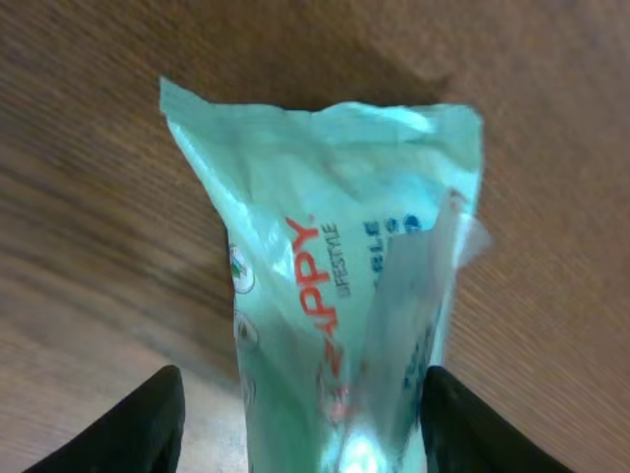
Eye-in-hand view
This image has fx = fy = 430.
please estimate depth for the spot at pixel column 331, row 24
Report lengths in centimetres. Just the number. 10.9
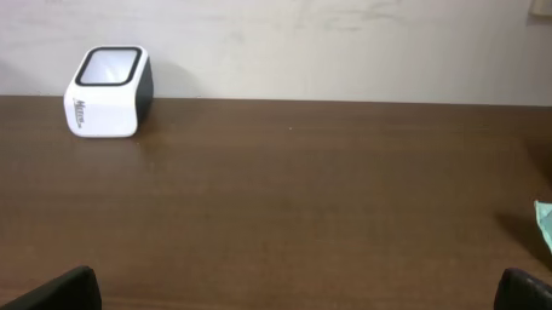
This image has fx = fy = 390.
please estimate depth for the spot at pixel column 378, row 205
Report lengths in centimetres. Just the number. 39.7
